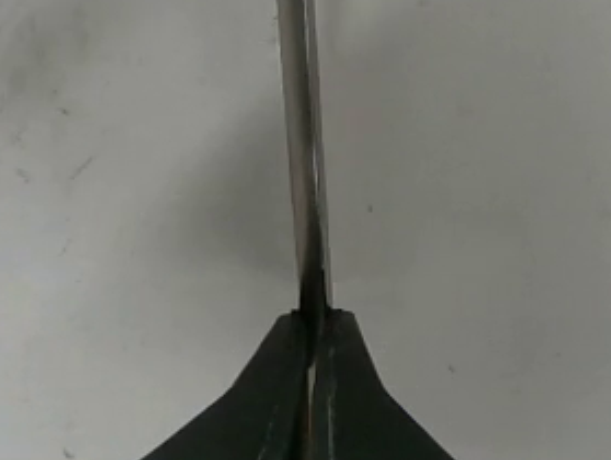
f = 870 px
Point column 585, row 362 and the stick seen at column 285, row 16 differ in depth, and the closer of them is the stick seen at column 285, row 16.
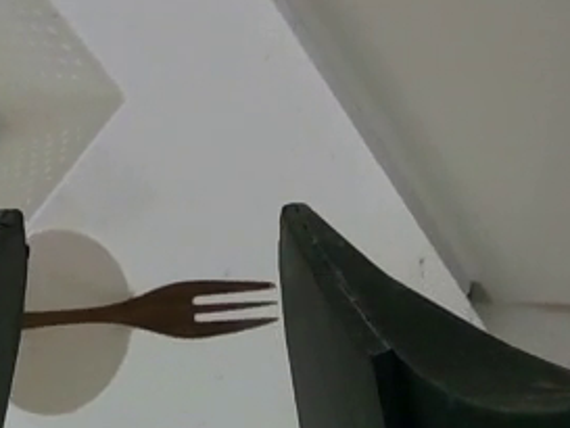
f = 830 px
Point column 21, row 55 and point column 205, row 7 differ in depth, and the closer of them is point column 21, row 55.
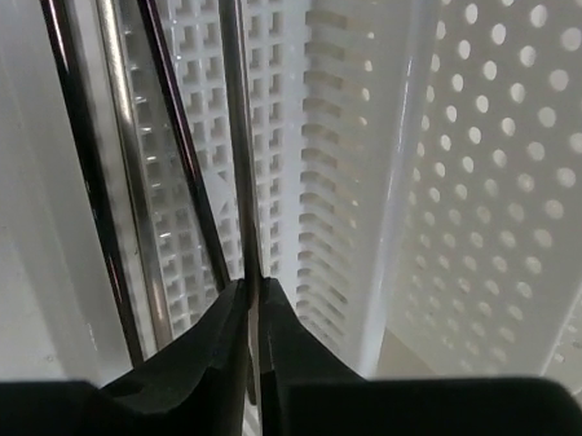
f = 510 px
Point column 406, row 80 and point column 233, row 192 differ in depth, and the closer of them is point column 406, row 80.
